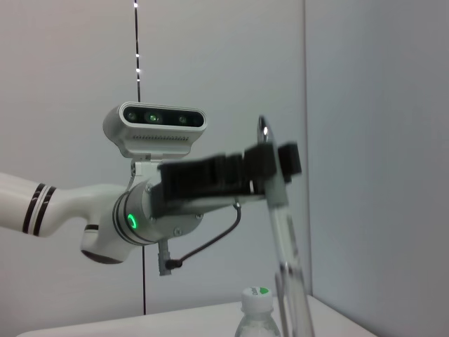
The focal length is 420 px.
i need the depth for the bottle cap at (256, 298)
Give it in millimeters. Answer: 425mm
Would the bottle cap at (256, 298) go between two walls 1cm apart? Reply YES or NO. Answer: NO
